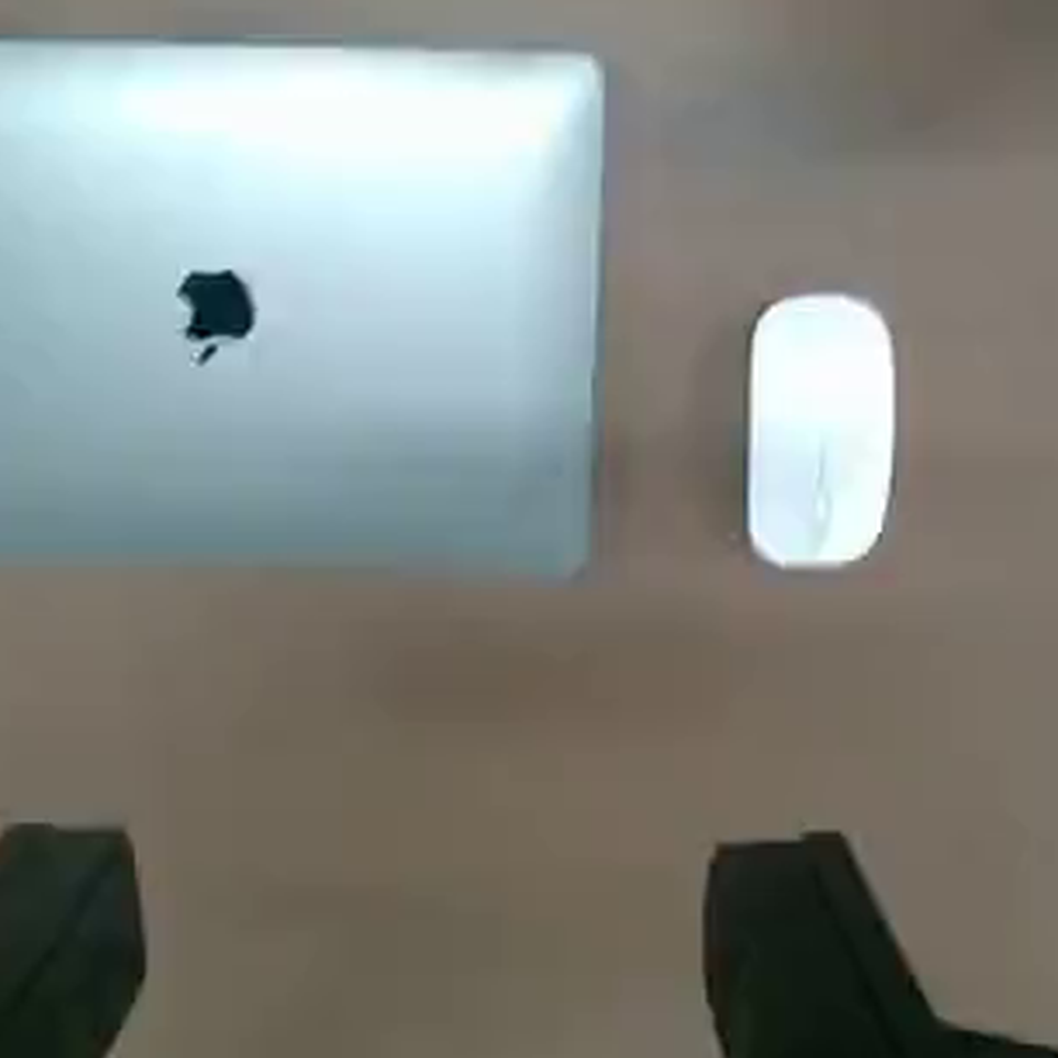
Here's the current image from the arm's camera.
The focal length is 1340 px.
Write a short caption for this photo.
A closed silver laptop and a white mouse lie on a brown surface in front of a dark gripper.

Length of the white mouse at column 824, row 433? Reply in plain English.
From one end to the other, the white mouse at column 824, row 433 is roughly 114mm.

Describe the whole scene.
A closed silver laptop with a dark Apple logo lies on a plain brownish surface, partly cut off by the left edge. A white computer mouse sits to its right. Two dark gripper fingers reach in from the bottom of the view.

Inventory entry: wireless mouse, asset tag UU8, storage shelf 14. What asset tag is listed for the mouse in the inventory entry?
The asset tag listed for the mouse is UU8.

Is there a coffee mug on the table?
No, there isn't one.

